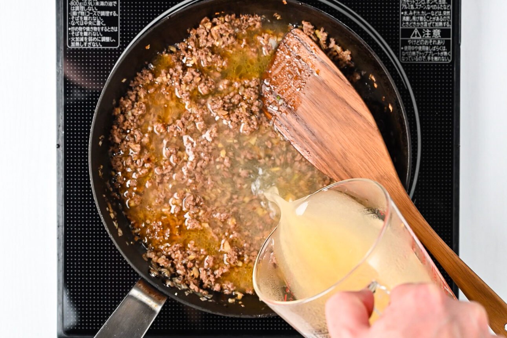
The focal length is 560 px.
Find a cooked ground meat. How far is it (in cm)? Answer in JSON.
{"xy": [207, 153], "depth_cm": 41.3}
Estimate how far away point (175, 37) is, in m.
0.412
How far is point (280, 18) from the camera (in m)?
0.413
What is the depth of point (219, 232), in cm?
41.5
